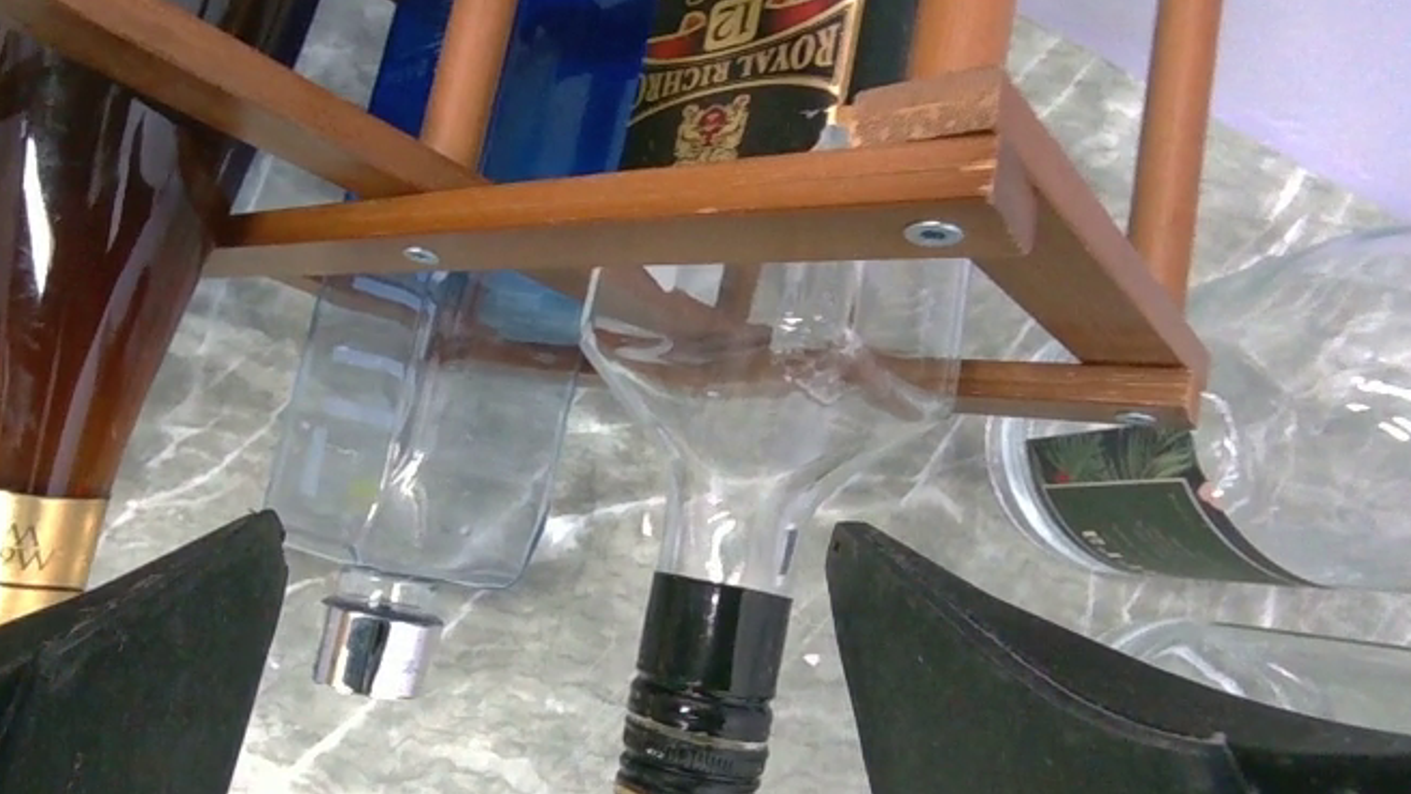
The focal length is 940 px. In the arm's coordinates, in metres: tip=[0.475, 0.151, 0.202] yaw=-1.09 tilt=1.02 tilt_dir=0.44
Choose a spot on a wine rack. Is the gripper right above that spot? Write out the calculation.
Wine rack: at (953, 181)
Going straight down, the gripper lands at: (541, 548)
Offset right in the image ≈ 0.048 m
Offset up in the image ≈ 0.043 m
Image right, in the arm's axes = (cos(yaw), sin(yaw)) = (cos(-1.09), sin(-1.09)) = (0.462, -0.887)
Image up, in the arm's axes = (-sin(yaw), cos(yaw)) = (0.887, 0.462)
Move = offset right × image right + offset up × image up = 0.048 × (0.462, -0.887) + 0.043 × (0.887, 0.462) = (0.060, -0.023) m
New position = tip + move = (0.475, 0.151) + (0.060, -0.023) = (0.535, 0.128) m
Distance to move = √(0.060² + (-0.023)²) = 0.064 m
Lined up (within 0.02 m)? 0.064 ≥ 0.02, so no
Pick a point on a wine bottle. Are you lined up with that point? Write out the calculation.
Wine bottle: at (1313, 489)
Going straight down, the gripper lands at: (541, 548)
Offset right in the image ≈ 0.188 m
Offset up in the image ≈ 0.012 m
Image right, in the arm's axes = (cos(yaw), sin(yaw)) = (cos(-1.09), sin(-1.09)) = (0.462, -0.887)
Image up, in the arm's axes = (-sin(yaw), cos(yaw)) = (0.887, 0.462)
Move = offset right × image right + offset up × image up = 0.188 × (0.462, -0.887) + 0.012 × (0.887, 0.462) = (0.098, -0.161) m
New position = tip + move = (0.475, 0.151) + (0.098, -0.161) = (0.573, -0.010) m
Distance to move = √(0.098² + (-0.161)²) = 0.188 m
Lined up (within 0.02 m)? 0.188 ≥ 0.02, so no
